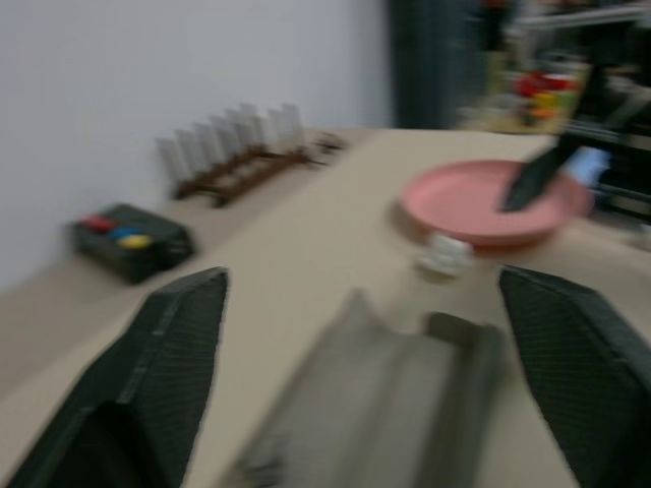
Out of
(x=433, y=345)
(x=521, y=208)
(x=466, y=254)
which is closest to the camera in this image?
(x=521, y=208)

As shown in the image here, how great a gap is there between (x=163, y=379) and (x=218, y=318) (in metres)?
0.031

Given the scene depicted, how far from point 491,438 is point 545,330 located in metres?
0.183

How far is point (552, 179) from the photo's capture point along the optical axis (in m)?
0.232

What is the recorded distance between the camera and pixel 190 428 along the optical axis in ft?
0.246

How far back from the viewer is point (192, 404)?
0.250 feet

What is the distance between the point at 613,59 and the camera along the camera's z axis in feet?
0.708

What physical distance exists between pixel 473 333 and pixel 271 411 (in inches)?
5.87

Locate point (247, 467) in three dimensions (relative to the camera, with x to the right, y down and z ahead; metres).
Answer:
(-0.043, 0.121, 0.218)

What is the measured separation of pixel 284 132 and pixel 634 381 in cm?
81.1

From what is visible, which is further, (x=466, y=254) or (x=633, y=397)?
(x=466, y=254)

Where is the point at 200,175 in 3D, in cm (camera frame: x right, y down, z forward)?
(-20.4, -11.7, 65.5)

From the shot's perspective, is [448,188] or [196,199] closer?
[448,188]

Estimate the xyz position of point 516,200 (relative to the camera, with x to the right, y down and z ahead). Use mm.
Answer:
(104, -25, 217)

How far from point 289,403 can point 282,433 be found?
0.024 meters

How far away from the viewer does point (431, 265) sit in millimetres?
365

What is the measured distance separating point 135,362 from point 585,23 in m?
0.275

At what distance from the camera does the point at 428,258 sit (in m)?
0.373

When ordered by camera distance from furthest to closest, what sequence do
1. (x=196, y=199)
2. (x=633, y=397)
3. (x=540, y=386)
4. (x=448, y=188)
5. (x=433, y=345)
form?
(x=196, y=199) → (x=448, y=188) → (x=433, y=345) → (x=540, y=386) → (x=633, y=397)

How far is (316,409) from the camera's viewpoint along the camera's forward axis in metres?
0.264

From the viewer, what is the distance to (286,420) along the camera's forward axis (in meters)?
0.260

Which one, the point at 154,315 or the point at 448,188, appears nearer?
the point at 154,315

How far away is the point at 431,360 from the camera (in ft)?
0.945
